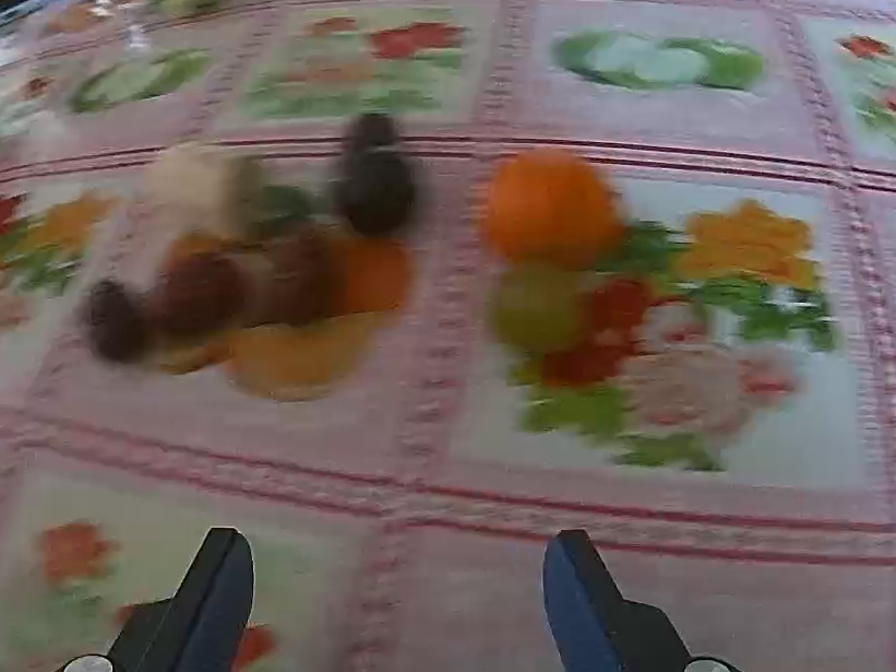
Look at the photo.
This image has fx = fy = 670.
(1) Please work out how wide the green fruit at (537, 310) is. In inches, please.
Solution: around 0.9 inches
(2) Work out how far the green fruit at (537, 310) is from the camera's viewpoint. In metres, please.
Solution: around 0.155 metres
